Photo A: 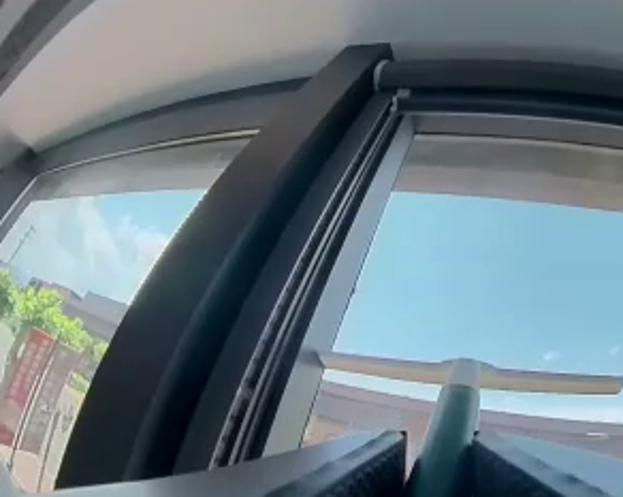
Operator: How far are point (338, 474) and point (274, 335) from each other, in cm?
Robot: 17.3 cm
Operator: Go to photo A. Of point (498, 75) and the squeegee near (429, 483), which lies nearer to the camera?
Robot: The squeegee near (429, 483)
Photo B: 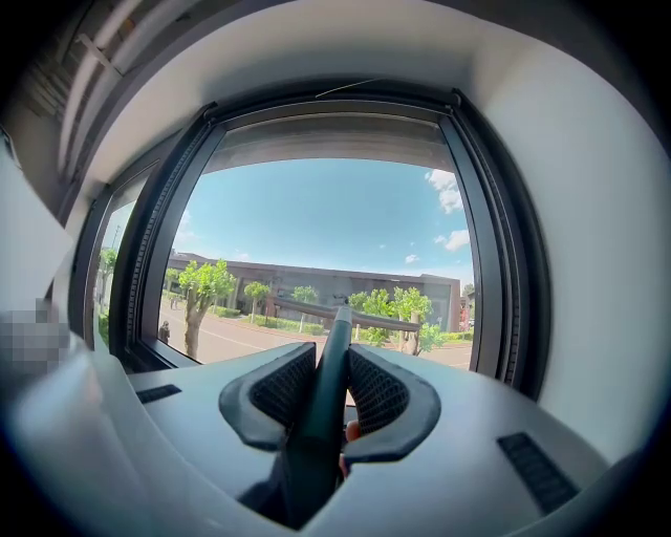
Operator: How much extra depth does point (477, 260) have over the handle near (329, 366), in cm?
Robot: 16.2 cm
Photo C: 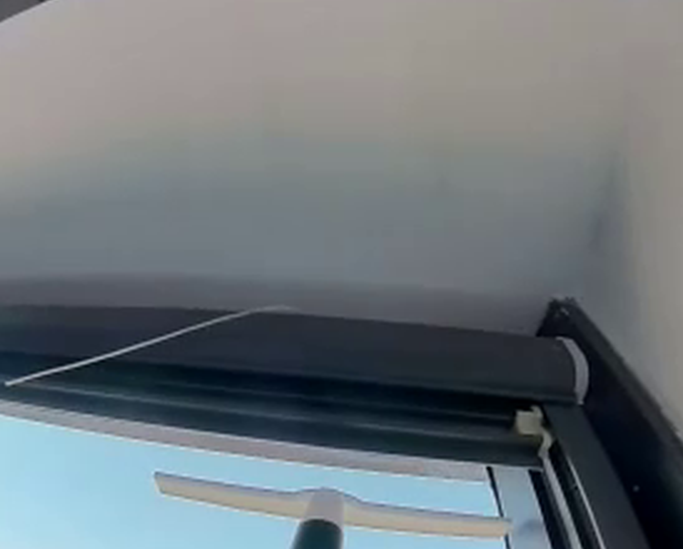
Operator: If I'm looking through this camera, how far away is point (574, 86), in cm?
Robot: 26.4 cm
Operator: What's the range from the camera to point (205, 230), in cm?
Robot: 32.5 cm
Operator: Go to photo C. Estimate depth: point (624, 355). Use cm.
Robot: 23.8 cm
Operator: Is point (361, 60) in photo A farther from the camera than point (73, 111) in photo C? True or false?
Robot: True
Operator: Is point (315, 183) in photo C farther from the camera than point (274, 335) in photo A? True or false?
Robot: True
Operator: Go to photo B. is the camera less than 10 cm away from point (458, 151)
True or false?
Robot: False
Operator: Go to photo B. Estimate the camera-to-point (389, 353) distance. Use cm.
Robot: 8.8 cm
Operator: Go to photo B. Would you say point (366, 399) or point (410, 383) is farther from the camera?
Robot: Point (366, 399)
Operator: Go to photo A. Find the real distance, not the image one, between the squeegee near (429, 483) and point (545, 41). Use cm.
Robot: 53.3 cm
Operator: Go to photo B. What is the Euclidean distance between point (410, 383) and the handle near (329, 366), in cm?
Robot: 5.6 cm
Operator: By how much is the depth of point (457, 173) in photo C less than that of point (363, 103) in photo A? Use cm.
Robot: 9.8 cm
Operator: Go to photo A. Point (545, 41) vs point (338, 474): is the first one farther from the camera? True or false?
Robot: True
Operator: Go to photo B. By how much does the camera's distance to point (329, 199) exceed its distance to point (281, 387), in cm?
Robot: 24.7 cm
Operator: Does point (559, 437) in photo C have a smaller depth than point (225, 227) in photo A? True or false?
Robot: True
